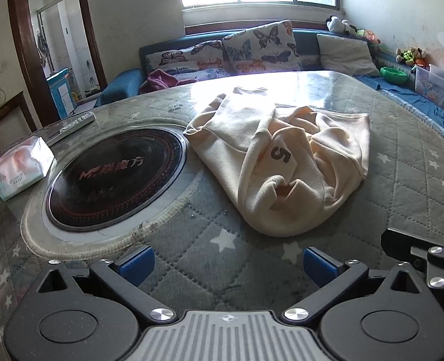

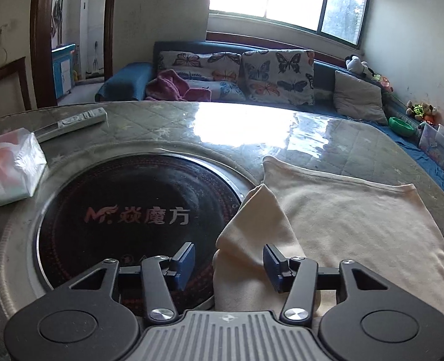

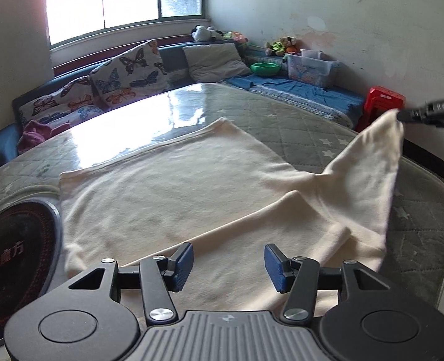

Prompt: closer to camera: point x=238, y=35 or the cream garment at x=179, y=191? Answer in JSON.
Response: {"result": "cream garment at x=179, y=191"}

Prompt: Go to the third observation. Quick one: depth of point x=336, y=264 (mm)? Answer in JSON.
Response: {"result_mm": 169}

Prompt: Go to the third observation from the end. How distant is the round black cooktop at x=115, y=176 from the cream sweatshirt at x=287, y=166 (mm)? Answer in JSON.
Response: {"result_mm": 226}

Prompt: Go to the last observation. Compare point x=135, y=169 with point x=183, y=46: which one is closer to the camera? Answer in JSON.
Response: {"result": "point x=135, y=169"}

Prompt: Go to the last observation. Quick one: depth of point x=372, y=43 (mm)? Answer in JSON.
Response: {"result_mm": 1354}

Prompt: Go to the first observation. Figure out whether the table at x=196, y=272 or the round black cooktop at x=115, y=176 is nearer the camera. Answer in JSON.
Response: {"result": "table"}

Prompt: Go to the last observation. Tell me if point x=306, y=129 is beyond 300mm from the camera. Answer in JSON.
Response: {"result": true}

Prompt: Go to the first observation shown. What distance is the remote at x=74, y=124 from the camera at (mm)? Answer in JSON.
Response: {"result_mm": 457}

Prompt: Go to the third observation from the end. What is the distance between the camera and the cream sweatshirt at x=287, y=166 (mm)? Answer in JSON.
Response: {"result_mm": 229}

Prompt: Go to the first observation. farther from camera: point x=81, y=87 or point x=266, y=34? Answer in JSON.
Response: {"result": "point x=81, y=87"}

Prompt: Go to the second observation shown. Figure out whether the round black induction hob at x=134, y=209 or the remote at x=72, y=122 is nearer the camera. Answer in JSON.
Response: {"result": "round black induction hob"}

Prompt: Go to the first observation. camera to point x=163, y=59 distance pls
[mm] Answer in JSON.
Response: {"result_mm": 1585}

